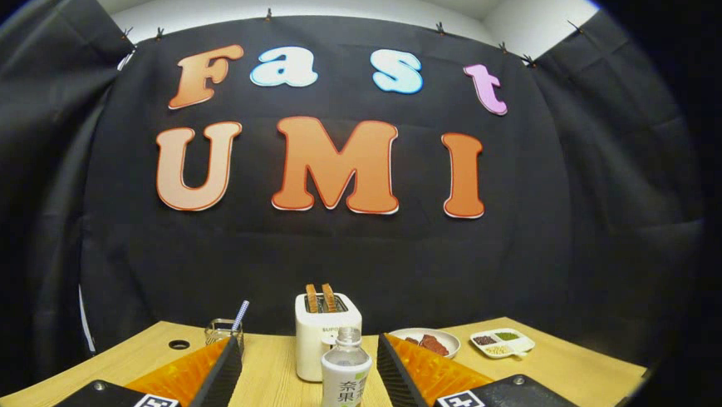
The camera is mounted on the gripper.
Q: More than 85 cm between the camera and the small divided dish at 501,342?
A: no
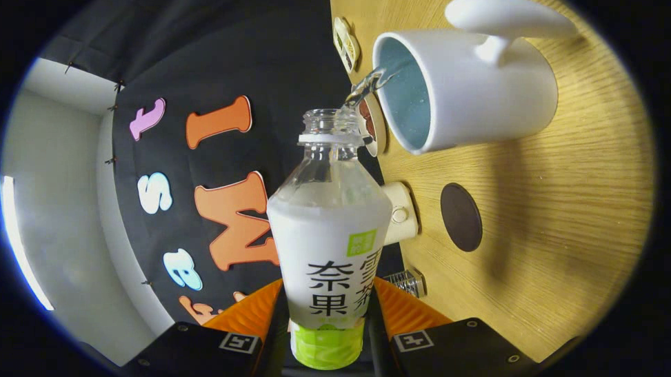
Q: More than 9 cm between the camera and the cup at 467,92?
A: no
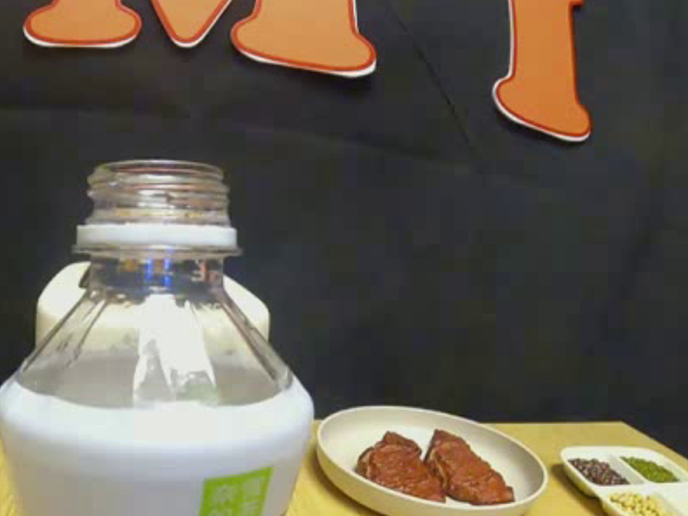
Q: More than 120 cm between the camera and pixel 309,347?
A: no
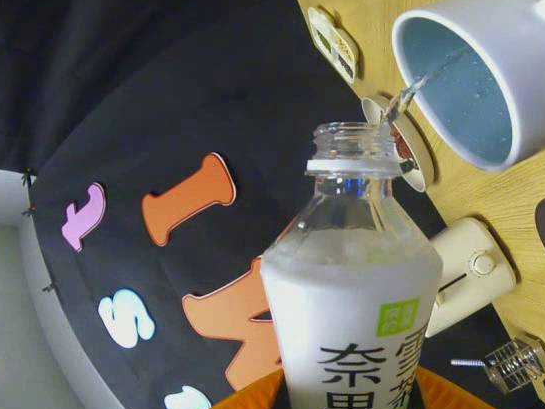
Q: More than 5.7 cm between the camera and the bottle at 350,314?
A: yes
